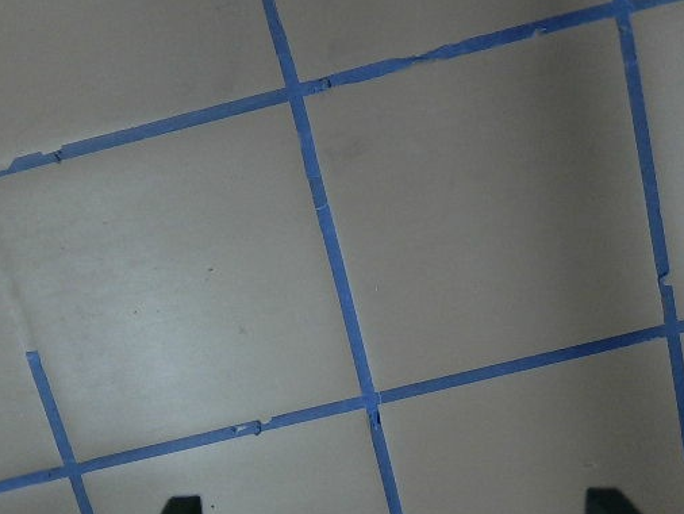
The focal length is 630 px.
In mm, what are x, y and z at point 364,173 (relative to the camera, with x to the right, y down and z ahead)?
(16, -61, 462)

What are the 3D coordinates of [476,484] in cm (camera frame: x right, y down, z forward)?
(10.9, 18.5, 50.3)

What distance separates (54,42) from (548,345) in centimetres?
42.4

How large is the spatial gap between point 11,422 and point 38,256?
0.138 metres

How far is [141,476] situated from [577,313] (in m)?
0.369

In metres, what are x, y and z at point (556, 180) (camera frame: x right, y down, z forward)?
(0.157, -0.056, 0.463)

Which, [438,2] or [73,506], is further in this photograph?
[73,506]

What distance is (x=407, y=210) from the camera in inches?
18.34

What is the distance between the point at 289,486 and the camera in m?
0.502

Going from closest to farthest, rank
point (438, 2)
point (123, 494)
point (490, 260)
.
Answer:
point (438, 2)
point (490, 260)
point (123, 494)

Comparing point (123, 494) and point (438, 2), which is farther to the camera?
point (123, 494)

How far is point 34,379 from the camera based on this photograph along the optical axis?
0.487m

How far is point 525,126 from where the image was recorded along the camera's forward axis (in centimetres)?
45.6

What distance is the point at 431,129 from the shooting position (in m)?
0.457

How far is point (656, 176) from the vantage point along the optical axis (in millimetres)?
462

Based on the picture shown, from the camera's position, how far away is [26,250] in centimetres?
47.1

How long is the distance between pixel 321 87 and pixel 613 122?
8.32 inches

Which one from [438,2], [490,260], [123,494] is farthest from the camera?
[123,494]

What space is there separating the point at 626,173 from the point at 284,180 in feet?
0.821

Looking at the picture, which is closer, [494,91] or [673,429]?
[494,91]

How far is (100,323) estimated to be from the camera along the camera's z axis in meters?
0.480

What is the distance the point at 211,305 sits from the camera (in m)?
0.477

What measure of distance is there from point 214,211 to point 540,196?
0.789 feet
